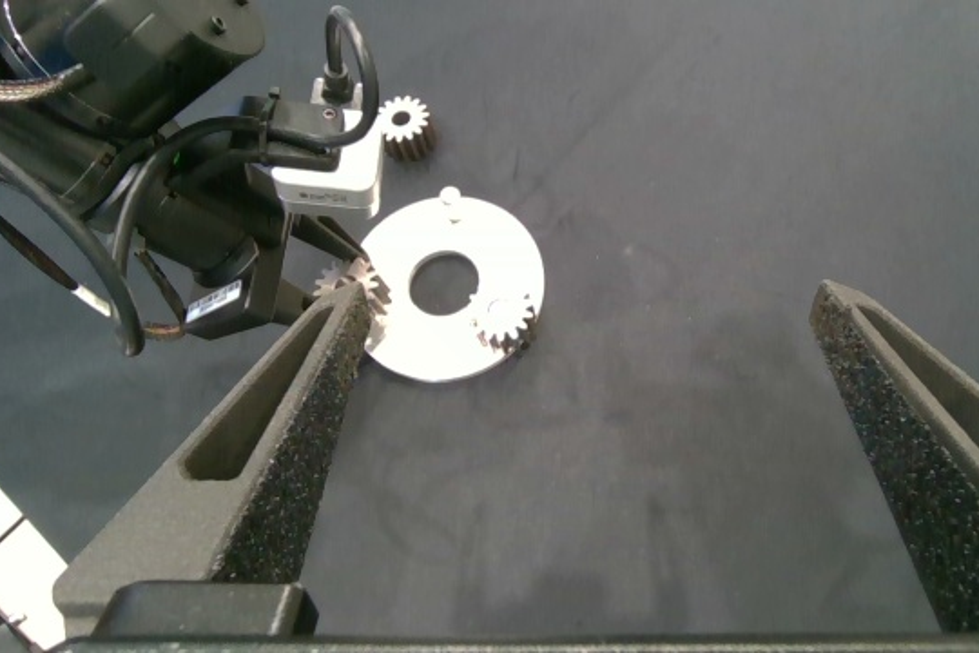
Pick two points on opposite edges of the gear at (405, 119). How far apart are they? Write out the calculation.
Physical span: about 5.0 cm
Opposite edges: (402, 97), (413, 159)
Span in the image = sqrt((413 - 402)^2 + (159 - 97)^2) = 63 px
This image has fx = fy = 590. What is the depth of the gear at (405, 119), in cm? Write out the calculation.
Depth = focal length * physical span / span in the image = 590 * 5.0 / 63 = 46.8 cm
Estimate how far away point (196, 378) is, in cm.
39.9
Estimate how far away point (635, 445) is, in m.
0.365
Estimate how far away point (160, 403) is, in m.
0.394
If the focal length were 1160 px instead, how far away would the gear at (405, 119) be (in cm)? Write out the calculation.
Depth = focal length * physical span / span in the image = 1160 * 5.0 / 63 = 92.1 cm
